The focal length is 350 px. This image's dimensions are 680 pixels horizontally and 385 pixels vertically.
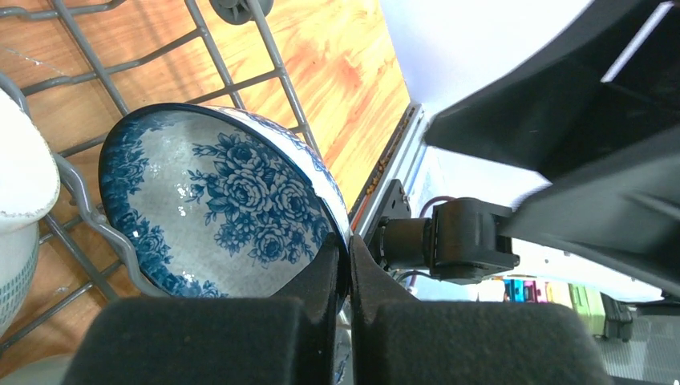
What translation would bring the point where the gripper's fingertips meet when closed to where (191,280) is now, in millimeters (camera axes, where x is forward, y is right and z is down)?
(25, -78, 24)

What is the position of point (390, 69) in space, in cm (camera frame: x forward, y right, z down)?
(51.7, 6.6, -19.0)

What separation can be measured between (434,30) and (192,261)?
51.6cm

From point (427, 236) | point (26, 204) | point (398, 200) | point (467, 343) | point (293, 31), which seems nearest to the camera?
point (467, 343)

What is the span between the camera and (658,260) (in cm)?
12.1

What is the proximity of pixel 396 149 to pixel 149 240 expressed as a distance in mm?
412

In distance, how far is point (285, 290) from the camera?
0.275 feet

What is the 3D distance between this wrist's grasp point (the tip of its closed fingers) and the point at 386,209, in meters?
0.306

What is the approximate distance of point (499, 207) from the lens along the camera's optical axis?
0.367 m

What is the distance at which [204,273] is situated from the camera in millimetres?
176

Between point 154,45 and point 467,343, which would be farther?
point 154,45

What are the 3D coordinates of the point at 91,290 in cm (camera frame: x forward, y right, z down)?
(16.8, -12.5, 4.6)

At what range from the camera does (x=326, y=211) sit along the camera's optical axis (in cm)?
12.1

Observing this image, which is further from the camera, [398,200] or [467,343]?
[398,200]

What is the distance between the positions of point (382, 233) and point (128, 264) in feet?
1.030

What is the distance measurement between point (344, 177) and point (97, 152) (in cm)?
24.3

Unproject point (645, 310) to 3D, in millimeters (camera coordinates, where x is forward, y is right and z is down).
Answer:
(403, 352, 134)

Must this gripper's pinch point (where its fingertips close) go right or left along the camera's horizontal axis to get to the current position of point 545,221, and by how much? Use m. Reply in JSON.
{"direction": "right", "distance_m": 0.058}

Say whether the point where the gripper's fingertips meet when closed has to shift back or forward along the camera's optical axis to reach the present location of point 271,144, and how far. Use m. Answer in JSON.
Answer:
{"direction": "back", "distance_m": 0.031}

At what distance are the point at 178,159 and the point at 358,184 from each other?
268 mm

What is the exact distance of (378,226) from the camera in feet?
1.388

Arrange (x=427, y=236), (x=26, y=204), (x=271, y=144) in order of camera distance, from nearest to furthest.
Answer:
(x=26, y=204)
(x=271, y=144)
(x=427, y=236)

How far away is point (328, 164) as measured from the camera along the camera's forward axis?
357mm

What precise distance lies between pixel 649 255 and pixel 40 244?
24.5 centimetres

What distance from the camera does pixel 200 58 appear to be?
0.763ft

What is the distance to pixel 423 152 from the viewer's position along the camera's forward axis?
24.76 inches

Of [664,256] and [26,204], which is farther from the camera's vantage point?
[664,256]
